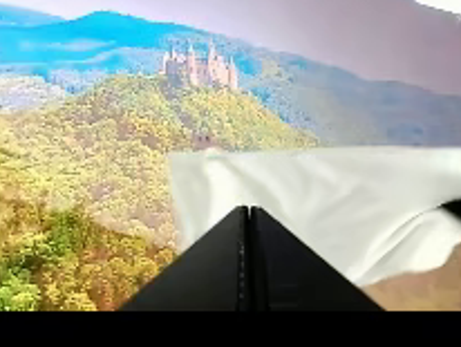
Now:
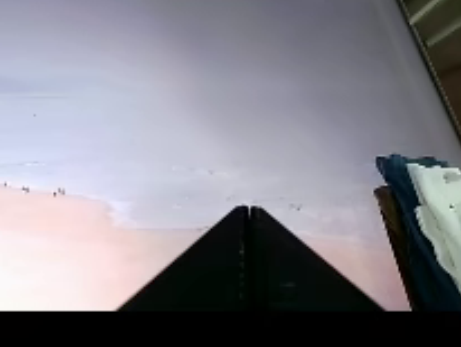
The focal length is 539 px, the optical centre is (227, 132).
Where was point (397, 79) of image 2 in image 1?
out of view
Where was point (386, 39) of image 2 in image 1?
out of view
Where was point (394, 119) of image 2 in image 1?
out of view
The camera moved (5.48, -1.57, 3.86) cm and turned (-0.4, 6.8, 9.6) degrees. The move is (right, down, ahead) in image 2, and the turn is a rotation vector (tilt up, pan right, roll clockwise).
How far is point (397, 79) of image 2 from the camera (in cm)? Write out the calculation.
In image 1: out of view, so can't triangulate
Depth by eye ≈ 108.1 cm
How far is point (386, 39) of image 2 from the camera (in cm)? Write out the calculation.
In image 1: out of view, so can't triangulate
Depth by eye ≈ 113.6 cm
